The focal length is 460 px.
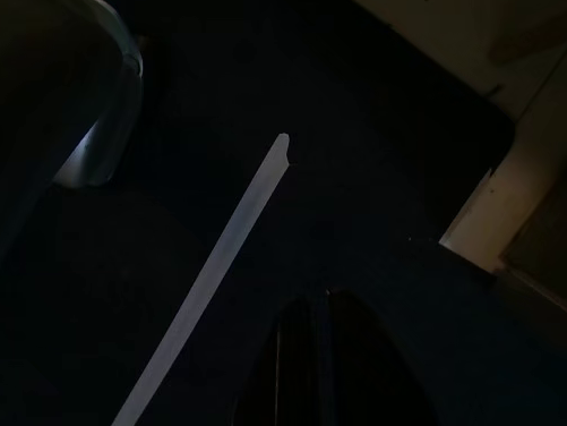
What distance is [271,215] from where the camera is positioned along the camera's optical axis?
655mm

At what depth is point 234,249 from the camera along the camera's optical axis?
0.660 meters

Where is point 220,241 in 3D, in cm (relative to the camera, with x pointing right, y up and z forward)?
(-9.1, -4.3, 65.3)

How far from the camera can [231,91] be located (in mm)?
604

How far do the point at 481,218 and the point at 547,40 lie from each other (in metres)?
0.275

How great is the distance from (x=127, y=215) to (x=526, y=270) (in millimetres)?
586

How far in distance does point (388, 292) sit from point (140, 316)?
0.388m

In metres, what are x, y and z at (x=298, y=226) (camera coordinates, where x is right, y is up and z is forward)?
(0.022, -0.020, 0.667)

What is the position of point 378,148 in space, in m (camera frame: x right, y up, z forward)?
(0.136, 0.091, 0.658)

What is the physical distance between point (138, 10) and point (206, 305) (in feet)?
1.341

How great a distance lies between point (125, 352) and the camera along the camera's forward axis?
0.679m

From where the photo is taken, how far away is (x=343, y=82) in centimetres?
62.3

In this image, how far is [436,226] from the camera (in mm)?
710

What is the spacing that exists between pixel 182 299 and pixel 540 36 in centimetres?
58.0

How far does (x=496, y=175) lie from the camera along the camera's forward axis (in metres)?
0.696

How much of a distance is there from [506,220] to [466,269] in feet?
0.325

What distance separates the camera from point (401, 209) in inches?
27.24

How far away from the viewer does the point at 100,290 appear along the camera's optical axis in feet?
2.113
